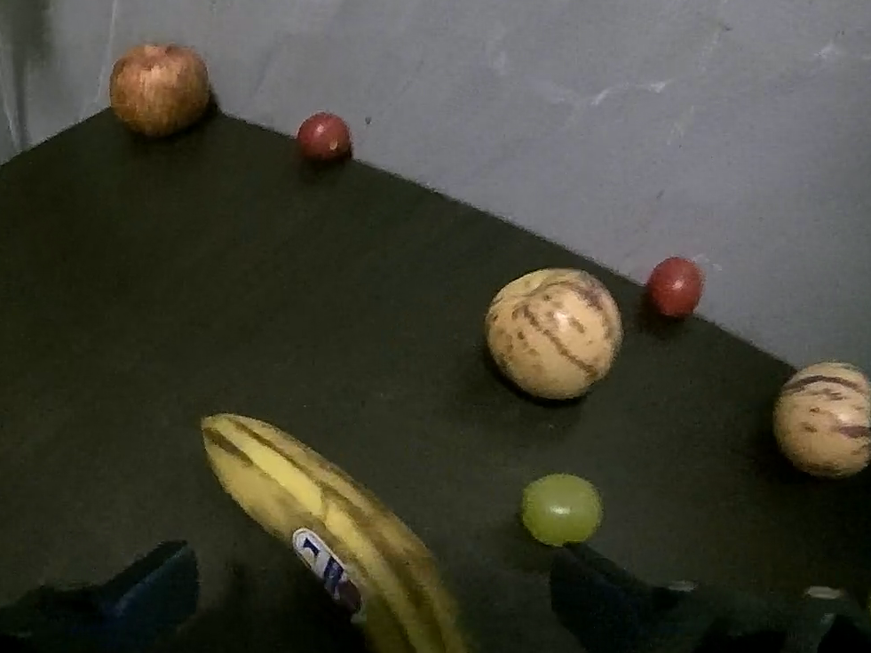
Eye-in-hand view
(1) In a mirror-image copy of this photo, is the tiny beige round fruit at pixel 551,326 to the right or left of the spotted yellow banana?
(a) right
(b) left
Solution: b
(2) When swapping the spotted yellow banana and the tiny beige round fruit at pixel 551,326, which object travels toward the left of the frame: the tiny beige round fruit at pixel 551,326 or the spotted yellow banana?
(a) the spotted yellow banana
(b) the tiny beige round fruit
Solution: b
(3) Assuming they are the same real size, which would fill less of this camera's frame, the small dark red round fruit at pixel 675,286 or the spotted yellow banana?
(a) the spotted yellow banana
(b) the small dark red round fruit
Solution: b
